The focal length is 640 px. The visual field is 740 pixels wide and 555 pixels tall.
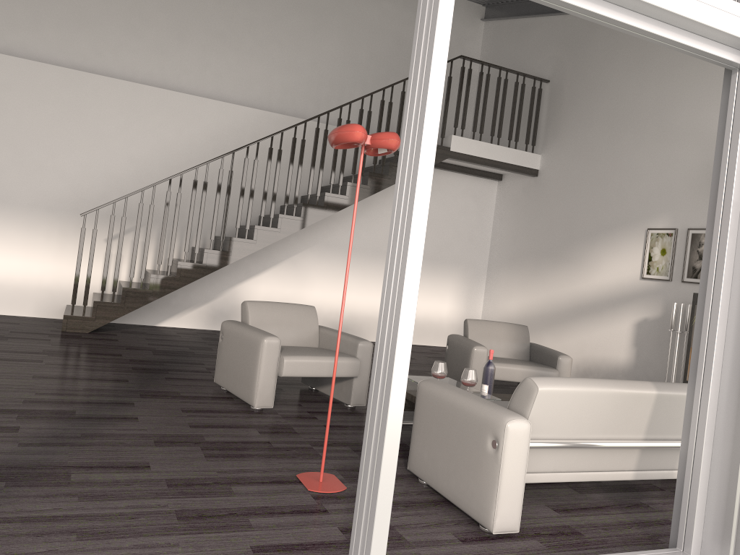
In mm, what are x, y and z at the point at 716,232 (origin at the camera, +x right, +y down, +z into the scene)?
(1499, -88, 2771)

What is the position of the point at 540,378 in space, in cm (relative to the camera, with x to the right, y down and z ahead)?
(78, 57, 292)

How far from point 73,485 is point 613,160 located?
705cm

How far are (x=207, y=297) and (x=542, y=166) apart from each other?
198 inches

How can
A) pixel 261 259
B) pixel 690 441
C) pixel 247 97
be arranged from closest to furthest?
pixel 690 441 < pixel 261 259 < pixel 247 97

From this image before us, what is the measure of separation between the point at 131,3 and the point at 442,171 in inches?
197

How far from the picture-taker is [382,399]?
2063mm

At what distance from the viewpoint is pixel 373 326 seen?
940 centimetres

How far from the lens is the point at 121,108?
7.92m

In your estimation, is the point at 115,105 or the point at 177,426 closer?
the point at 177,426

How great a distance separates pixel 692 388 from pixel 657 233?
15.6 ft

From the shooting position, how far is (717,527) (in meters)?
2.66

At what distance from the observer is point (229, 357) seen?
4886 millimetres

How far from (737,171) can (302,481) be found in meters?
2.46

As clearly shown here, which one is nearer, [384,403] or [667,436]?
[384,403]

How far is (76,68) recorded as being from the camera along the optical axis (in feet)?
28.2

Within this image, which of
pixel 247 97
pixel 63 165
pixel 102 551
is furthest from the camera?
pixel 247 97

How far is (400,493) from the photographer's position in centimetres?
322

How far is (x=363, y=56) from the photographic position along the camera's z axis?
1026cm

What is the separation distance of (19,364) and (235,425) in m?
2.13

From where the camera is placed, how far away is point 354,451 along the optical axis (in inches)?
151

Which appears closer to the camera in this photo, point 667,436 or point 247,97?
point 667,436

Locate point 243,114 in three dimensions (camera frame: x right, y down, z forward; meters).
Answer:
(-1.69, -1.84, 8.52)
